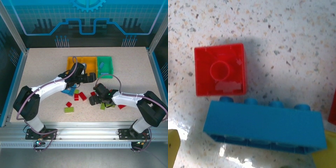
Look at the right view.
how far apart the long blue brick located at <264, 127> and the square red brick located at <220, 69>
I need it in centimeters.
4.6 centimeters
Please, the length of the long blue brick located at <264, 127>, in centimeters?
6.3 centimeters
